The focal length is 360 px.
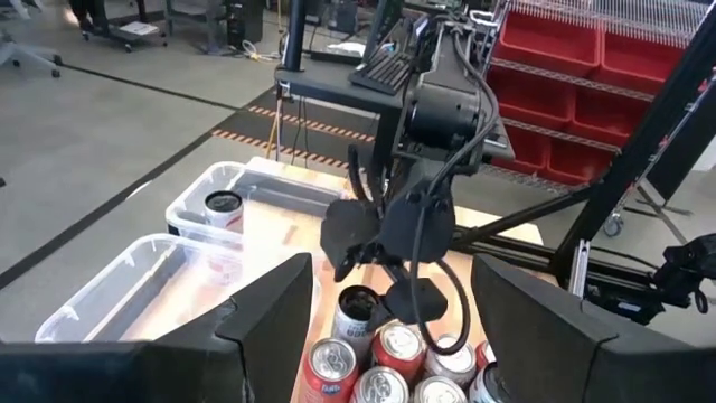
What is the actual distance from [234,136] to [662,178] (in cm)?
352.3

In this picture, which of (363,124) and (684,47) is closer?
(684,47)

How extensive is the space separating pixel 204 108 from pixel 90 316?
315.9cm

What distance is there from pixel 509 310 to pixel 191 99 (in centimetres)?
374.1

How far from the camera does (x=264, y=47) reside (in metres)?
4.944

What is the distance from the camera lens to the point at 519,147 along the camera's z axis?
2591 mm

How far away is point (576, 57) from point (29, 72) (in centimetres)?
441.3

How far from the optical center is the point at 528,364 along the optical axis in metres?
0.077

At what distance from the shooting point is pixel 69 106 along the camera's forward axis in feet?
9.331

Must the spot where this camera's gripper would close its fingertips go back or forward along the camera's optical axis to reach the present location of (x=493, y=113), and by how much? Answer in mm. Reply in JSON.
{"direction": "forward", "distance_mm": 222}

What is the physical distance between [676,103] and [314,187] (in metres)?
0.668

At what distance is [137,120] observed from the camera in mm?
2848

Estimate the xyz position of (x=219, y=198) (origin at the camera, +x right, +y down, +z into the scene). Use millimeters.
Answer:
(-219, -10, 559)

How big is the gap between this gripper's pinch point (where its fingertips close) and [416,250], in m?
0.198

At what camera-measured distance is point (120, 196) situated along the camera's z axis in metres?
2.084

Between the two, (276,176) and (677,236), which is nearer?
(276,176)

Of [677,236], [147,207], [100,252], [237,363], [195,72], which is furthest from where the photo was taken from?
[195,72]

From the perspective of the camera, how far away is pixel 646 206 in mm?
3052

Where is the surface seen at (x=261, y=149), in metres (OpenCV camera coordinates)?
(-0.768, -0.426, 2.783)

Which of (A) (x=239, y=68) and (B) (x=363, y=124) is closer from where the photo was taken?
(B) (x=363, y=124)

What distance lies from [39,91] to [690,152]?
5225mm

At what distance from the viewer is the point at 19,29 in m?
3.915

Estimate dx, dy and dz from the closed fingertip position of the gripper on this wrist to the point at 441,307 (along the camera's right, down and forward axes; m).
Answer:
(0.072, 0.086, 0.263)

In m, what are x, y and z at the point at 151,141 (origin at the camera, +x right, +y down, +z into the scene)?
(-1.525, -0.460, 2.617)

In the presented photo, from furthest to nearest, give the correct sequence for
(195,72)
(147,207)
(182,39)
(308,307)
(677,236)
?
(182,39) > (195,72) > (677,236) > (147,207) > (308,307)

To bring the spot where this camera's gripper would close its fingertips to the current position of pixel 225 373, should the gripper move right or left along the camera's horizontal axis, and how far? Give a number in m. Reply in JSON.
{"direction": "left", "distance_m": 0.030}

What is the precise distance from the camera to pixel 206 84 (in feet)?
12.036
